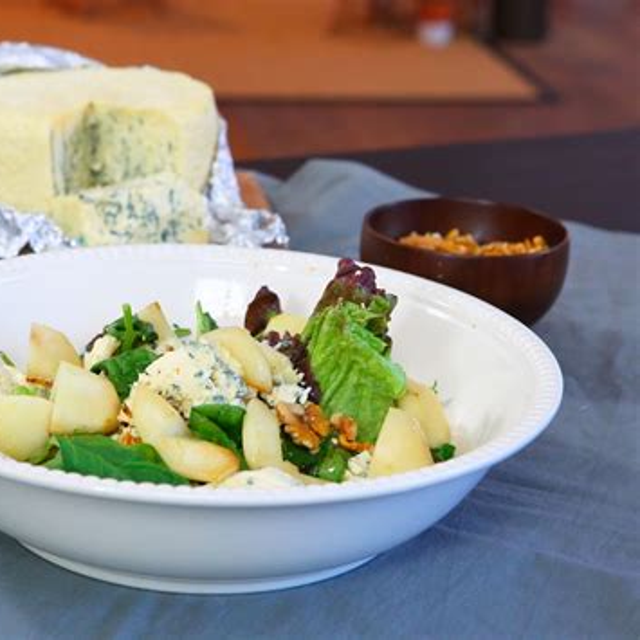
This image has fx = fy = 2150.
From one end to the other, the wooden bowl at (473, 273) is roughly 12 cm.
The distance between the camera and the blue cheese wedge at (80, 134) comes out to 145 cm.
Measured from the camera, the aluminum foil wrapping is 132 cm away.
